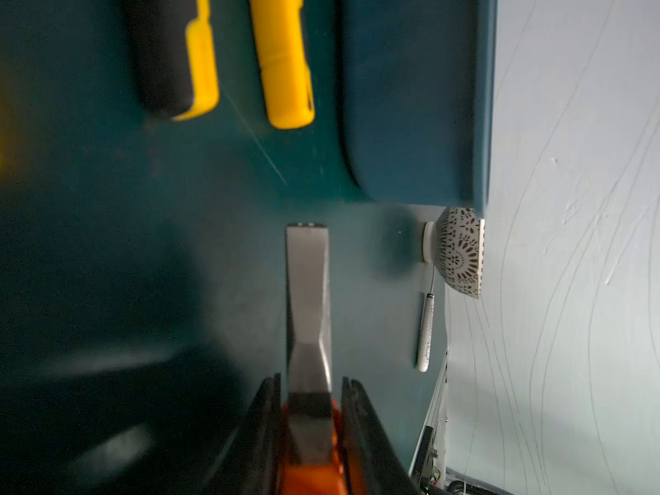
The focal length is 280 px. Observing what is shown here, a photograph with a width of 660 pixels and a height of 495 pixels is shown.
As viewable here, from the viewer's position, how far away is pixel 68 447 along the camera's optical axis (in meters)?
0.052

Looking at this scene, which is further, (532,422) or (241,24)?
(532,422)

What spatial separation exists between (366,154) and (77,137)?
0.110 metres

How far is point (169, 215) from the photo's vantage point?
67 millimetres

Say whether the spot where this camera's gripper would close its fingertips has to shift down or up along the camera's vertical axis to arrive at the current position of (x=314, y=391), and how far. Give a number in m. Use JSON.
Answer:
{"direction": "up", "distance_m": 0.017}

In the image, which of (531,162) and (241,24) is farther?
(531,162)

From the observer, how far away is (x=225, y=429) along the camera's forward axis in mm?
87

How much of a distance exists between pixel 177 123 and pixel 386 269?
18.1 centimetres

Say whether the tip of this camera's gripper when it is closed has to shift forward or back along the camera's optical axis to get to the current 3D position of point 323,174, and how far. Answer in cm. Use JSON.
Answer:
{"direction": "forward", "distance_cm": 3.3}

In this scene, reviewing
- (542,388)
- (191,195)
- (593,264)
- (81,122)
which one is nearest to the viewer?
(81,122)

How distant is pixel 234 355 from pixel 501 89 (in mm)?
580

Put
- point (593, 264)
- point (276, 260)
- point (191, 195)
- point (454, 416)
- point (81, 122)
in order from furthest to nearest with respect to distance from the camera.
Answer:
point (454, 416) → point (593, 264) → point (276, 260) → point (191, 195) → point (81, 122)

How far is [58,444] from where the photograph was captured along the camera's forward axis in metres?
0.051

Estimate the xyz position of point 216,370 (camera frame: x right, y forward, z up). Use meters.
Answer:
(-0.034, 0.082, -0.034)

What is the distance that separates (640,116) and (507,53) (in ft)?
0.658

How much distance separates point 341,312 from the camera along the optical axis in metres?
0.154

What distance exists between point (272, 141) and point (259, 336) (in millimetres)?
65

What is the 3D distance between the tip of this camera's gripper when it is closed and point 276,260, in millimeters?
46

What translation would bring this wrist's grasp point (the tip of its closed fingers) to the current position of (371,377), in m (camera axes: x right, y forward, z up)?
(0.035, 0.106, -0.039)

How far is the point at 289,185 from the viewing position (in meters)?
0.108

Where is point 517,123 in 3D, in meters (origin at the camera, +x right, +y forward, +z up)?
(0.311, 0.480, 0.196)

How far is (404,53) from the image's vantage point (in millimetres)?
114

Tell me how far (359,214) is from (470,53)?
90 mm

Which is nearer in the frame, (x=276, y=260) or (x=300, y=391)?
(x=300, y=391)

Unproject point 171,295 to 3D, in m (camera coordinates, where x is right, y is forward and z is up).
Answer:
(-0.041, 0.069, -0.011)

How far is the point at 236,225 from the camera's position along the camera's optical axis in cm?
8.6

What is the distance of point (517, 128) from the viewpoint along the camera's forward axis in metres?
0.480
